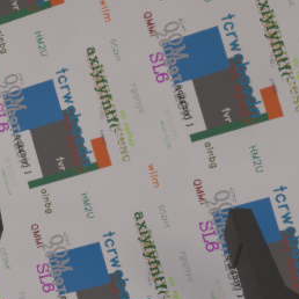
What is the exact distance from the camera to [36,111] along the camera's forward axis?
0.167 metres

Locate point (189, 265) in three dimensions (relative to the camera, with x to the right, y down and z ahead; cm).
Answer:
(1.5, 4.5, 16.5)

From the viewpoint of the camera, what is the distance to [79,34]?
0.541ft

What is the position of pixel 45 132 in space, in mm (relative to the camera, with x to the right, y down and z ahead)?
(-42, -7, 167)

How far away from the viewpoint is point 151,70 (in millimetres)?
163

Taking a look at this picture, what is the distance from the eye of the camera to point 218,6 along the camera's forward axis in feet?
0.528

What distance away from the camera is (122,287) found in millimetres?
167

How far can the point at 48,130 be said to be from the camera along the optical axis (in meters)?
0.167

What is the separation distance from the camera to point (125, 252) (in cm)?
16.7

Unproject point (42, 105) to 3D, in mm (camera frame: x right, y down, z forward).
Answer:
(-43, -17, 167)

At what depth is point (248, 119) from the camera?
0.162 meters

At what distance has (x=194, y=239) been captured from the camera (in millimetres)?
165
